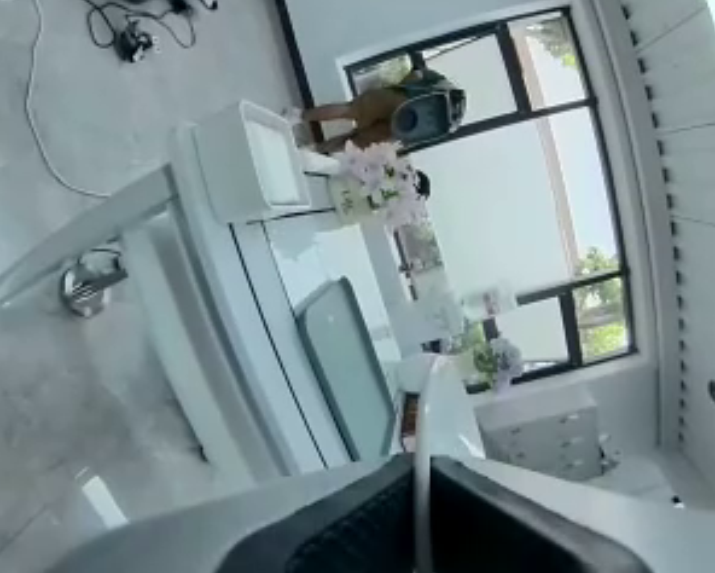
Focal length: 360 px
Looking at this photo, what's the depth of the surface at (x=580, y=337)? 133.2 in
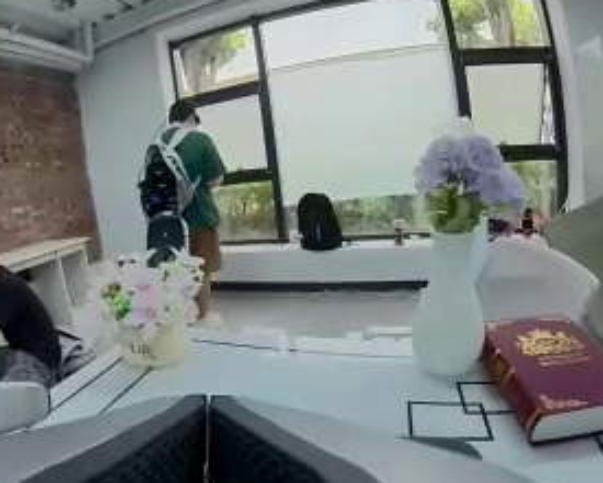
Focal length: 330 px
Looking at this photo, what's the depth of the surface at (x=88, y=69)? 115.7 in
